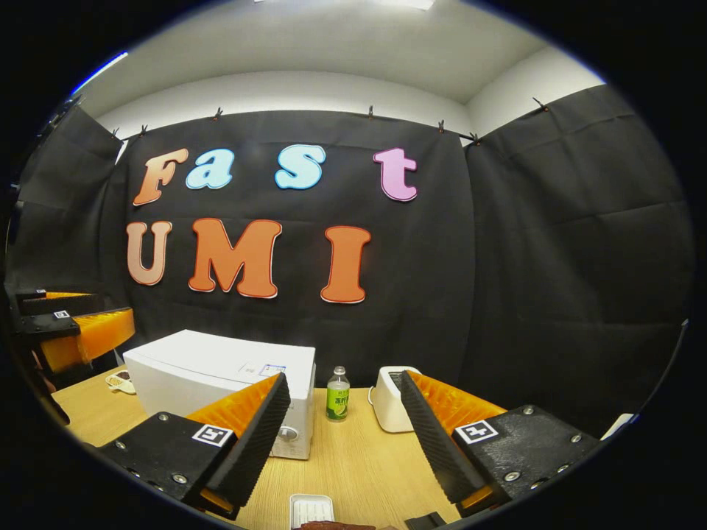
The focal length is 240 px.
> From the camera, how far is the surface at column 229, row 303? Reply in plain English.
Close to 76.0 centimeters.
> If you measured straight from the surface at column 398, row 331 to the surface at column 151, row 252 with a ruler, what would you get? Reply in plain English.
Straight line: 103.1 centimeters.
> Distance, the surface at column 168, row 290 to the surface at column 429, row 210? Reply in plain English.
It's about 109.7 centimeters.
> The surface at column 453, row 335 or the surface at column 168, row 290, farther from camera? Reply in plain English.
the surface at column 453, row 335
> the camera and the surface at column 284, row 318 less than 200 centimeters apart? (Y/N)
Y.
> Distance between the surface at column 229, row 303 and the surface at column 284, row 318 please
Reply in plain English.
About 21.7 centimeters apart.
